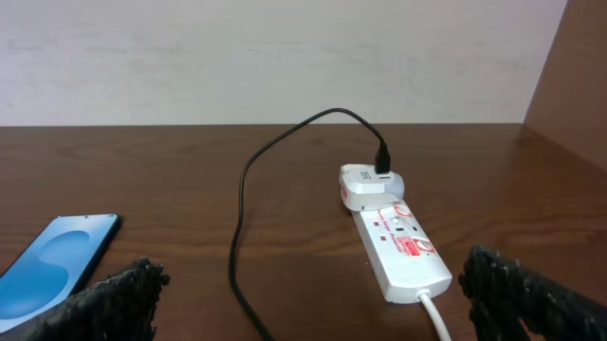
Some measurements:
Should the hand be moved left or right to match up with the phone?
Left
